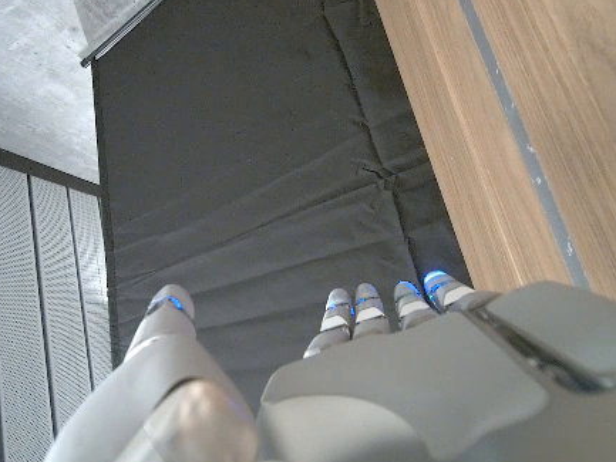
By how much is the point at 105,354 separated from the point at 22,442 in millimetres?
451

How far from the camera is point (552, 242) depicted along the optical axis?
26.2 centimetres

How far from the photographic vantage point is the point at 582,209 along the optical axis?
21.9 centimetres

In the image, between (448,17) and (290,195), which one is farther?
(290,195)

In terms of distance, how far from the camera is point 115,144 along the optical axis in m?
0.931

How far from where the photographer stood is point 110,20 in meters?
0.994

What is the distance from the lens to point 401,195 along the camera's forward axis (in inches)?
24.67

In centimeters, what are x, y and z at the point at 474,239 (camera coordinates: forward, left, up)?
(43.7, -21.7, -1.2)

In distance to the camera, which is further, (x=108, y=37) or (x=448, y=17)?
(x=108, y=37)

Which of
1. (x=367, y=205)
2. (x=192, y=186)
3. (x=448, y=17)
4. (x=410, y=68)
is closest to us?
(x=448, y=17)

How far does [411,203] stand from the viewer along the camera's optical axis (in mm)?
618

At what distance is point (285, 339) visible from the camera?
66.2 centimetres

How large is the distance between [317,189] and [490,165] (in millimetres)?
392

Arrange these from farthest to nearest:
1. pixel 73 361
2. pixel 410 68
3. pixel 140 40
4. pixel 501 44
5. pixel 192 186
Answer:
1. pixel 73 361
2. pixel 140 40
3. pixel 192 186
4. pixel 410 68
5. pixel 501 44

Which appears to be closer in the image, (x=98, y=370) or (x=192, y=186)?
(x=192, y=186)

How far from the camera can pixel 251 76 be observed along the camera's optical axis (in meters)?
0.799

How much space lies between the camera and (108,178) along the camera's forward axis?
2.993ft

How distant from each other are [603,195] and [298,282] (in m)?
0.526

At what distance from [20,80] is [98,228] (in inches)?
31.12

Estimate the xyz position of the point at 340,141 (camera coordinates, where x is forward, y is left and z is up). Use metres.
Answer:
(0.688, -0.065, 0.171)

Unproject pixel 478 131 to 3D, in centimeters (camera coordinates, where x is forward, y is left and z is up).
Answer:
(33.9, -16.8, 9.0)

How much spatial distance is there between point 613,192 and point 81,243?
6.297 ft

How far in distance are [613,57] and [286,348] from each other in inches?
23.93
